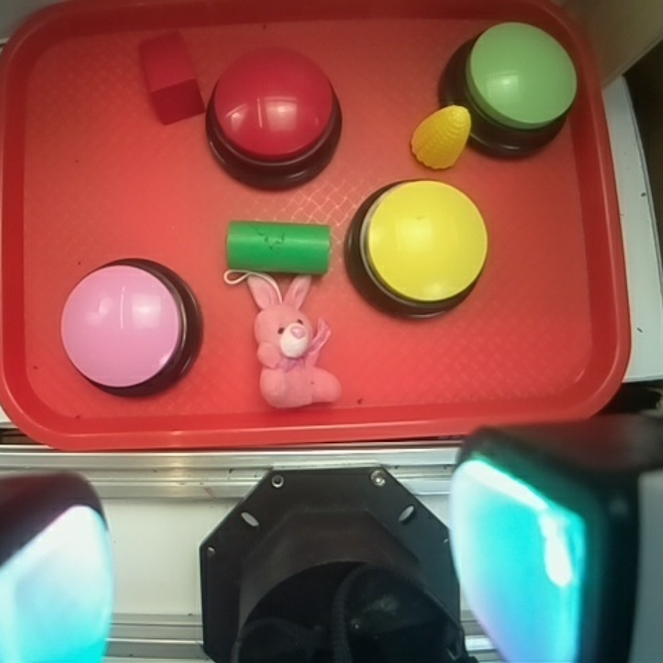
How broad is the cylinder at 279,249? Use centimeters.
Best guess: 3.0 centimeters.
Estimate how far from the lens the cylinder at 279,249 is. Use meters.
Around 0.271 meters.
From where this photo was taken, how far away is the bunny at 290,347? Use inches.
Its depth is about 10.5 inches.
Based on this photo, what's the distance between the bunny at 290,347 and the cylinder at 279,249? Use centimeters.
I'd say 5.9 centimeters.
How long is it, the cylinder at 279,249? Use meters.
0.062 meters or so.
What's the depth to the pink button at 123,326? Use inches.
10.3 inches or so.
